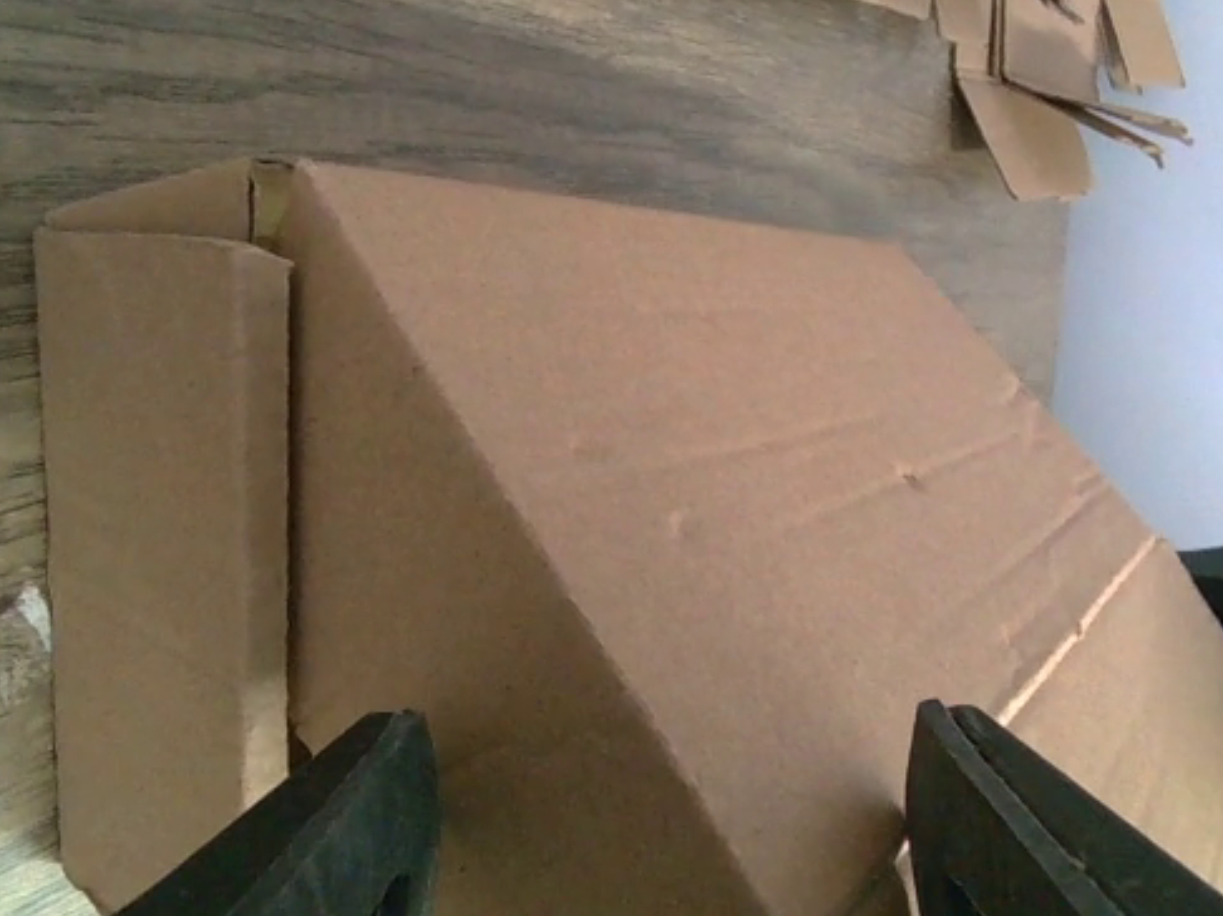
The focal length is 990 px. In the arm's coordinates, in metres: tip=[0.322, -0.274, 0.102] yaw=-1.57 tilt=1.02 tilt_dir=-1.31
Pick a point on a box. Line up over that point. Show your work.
Box: pixel (647, 497)
Spot straight below the gripper: (673, 765)
Gap right in the picture ~ 0.011 m, ignoring height (the point only appears left of the landing spot because of the viewpoint)
Gap up in the picture ~ 0.022 m
Picture right, in the arm's axes = (cos(yaw), sin(yaw)) = (cos(-1.57), sin(-1.57)) = (0.001, -1.000)
Picture up, in the arm's axes = (-sin(yaw), cos(yaw)) = (1.000, 0.001)
Move = gap right * picture right + gap up * picture up = 0.011 * (0.001, -1.000) + 0.022 * (1.000, 0.001) = (0.022, -0.011) m
New position = tip + move = (0.322, -0.274) + (0.022, -0.011) = (0.344, -0.285) m
Length of the move = sqrt(0.022**2 + (-0.011)**2) = 0.025 m
Lined up already (within 0.02 m)? 0.025 >= 0.02, so no
